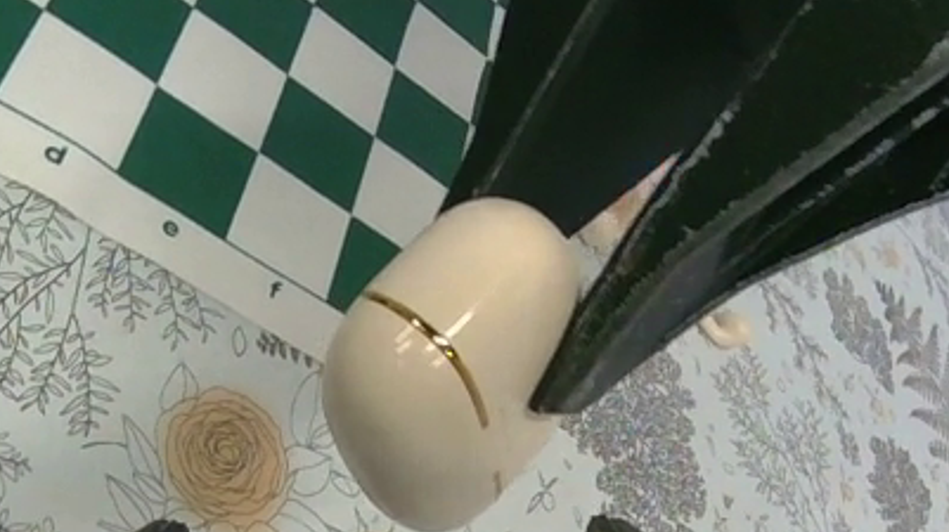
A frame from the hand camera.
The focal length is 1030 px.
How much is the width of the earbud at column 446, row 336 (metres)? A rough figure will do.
0.05

